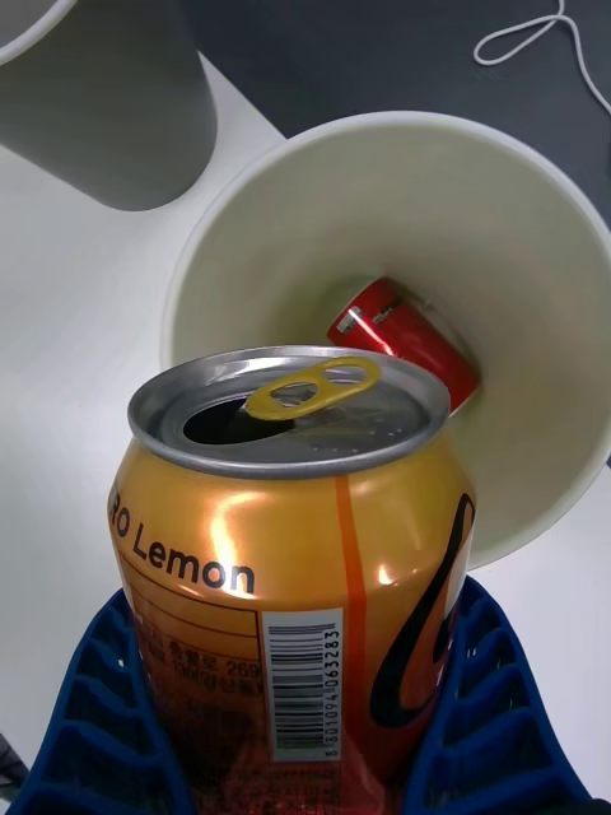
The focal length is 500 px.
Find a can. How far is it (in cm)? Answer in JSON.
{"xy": [378, 315], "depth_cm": 37.9}
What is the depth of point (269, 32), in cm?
119.1
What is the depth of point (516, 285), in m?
0.289
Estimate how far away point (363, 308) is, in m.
0.377
